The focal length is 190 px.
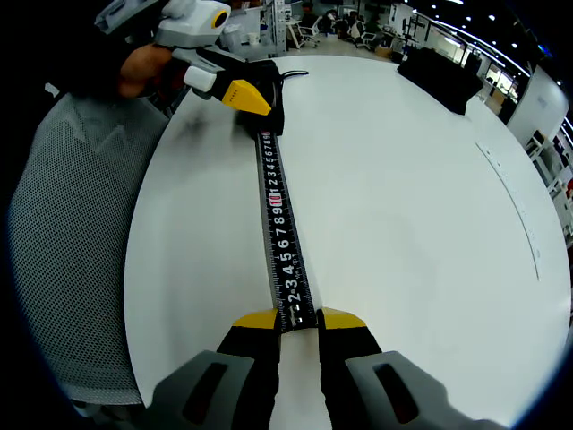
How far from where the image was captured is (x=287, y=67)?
0.346 m

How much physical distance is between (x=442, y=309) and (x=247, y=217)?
0.643ft

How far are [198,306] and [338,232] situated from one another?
0.131 metres

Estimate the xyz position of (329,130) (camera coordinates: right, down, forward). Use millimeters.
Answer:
(44, -111, 215)

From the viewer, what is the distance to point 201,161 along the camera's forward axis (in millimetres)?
199

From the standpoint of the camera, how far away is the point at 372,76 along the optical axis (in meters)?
0.326

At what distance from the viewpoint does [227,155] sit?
0.200 metres

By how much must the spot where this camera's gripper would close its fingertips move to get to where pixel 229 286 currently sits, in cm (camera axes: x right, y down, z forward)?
(-5.4, -1.0, 1.0)

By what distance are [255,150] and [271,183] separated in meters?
0.062

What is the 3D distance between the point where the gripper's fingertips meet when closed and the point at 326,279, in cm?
2.8

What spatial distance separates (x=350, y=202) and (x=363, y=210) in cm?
1.4

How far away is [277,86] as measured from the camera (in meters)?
0.168

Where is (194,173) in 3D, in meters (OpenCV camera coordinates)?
(-0.113, -0.053, 0.191)

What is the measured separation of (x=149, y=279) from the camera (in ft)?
0.446

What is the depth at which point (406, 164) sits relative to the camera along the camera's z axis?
0.188 m

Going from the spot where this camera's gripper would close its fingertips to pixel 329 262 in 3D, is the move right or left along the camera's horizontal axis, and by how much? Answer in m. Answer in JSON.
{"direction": "right", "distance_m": 0.024}

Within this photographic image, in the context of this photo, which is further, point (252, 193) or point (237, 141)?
point (237, 141)

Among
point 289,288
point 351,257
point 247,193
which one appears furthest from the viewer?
point 247,193

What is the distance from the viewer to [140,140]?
0.211m

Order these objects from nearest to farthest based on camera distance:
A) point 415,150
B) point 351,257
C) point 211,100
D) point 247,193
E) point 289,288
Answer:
point 289,288, point 351,257, point 247,193, point 415,150, point 211,100

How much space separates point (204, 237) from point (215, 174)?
0.073 m

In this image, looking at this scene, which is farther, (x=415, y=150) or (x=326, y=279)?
(x=415, y=150)

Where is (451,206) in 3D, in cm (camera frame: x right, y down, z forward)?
(18.0, -1.5, 16.1)

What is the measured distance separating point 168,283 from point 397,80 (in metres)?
0.587

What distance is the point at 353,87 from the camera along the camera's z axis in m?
0.283

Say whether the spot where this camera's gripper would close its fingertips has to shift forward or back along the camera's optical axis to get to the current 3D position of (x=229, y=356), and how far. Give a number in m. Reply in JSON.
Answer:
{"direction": "back", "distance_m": 0.069}
